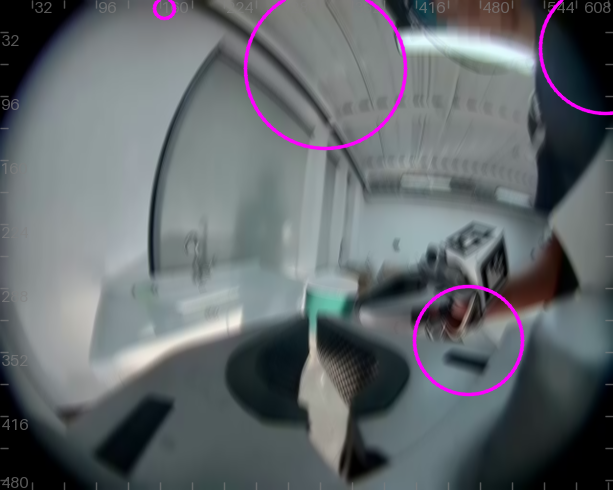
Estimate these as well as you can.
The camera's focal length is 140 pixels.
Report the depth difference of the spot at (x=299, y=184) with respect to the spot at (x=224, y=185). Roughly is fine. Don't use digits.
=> Three feet.
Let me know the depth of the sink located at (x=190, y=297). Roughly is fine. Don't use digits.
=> Two feet.
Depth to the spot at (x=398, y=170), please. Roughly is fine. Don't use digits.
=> Nine feet.
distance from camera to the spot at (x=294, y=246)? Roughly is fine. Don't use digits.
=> Six feet.
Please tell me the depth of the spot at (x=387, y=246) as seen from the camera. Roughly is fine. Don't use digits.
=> Thirteen feet.
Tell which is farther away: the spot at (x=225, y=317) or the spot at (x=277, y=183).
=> The spot at (x=277, y=183).
